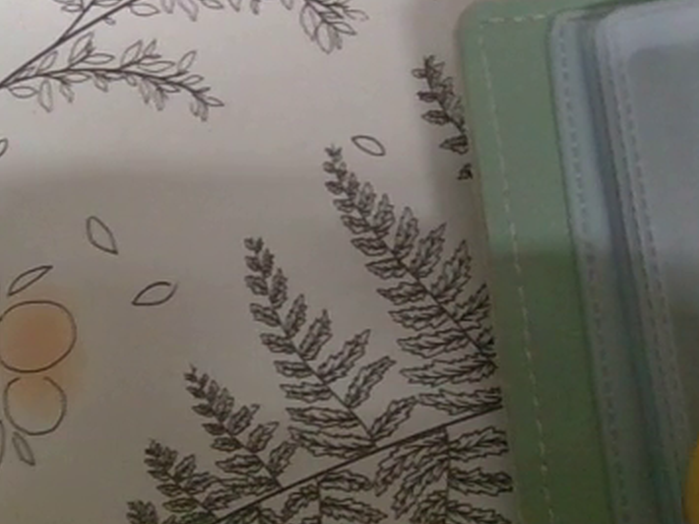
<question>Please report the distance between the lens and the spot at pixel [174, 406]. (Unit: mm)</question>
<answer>113</answer>
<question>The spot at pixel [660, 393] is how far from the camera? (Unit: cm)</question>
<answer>10.5</answer>
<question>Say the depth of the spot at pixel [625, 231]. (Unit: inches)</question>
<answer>4.2</answer>
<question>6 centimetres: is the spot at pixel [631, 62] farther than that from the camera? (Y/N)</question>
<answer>Y.</answer>
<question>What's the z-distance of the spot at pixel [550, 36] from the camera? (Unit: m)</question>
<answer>0.111</answer>
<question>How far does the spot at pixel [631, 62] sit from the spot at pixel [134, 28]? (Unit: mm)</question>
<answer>74</answer>
